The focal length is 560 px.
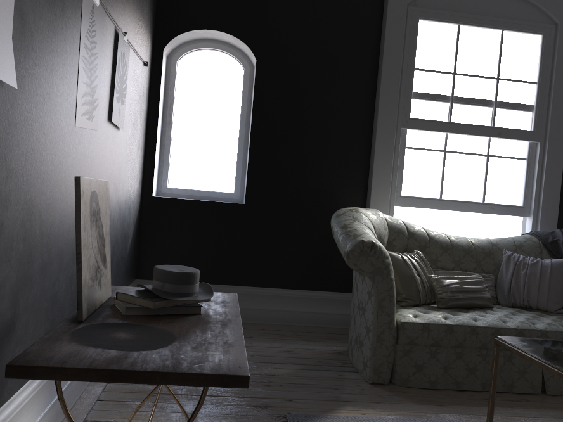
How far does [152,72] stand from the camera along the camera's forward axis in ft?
16.5

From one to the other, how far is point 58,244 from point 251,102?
3203mm

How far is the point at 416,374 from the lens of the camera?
362 cm

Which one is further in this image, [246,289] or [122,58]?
[246,289]

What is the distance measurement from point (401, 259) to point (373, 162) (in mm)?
1229

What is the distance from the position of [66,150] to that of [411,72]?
139 inches

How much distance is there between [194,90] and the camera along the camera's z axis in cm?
541

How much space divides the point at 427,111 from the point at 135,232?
9.38ft

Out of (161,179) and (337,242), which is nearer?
(337,242)

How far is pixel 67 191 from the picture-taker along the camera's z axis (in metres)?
2.62

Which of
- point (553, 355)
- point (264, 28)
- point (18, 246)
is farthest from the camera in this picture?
point (264, 28)

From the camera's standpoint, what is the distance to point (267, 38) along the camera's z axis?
5128 millimetres

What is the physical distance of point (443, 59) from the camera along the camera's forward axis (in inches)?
205

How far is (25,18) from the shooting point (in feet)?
6.38

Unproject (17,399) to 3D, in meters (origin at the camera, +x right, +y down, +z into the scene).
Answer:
(-1.00, 0.71, 2.12)

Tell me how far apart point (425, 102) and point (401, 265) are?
1.81 meters

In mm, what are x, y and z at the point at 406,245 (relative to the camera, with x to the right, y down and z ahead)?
(1015, 282, 4560)

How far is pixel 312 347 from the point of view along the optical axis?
4.43 meters

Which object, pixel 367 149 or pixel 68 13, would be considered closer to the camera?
pixel 68 13

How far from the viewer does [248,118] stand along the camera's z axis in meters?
5.43

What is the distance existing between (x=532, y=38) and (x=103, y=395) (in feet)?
15.8

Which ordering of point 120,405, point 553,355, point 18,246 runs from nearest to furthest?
point 18,246 < point 553,355 < point 120,405

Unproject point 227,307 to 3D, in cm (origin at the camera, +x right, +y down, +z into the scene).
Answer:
(-20, 37, 213)
